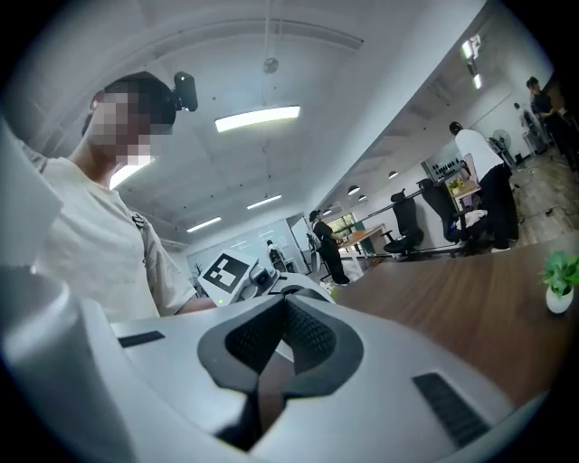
**Question:** Let me know the depth of the spot at pixel (402, 209). Round it.
**Answer:** 1.8 m from the camera.

**Question:** Is the spot at pixel (370, 258) more remote from the camera than the spot at pixel (376, 297)? Yes or no?
**Answer:** Yes

**Question:** Could you estimate how far the spot at pixel (205, 244) is from the camera? Round it.
**Answer:** Close to 5.1 m.

**Question:** Estimate the camera's range to the spot at pixel (191, 155). Round it.
**Answer:** The depth is 2.4 m.

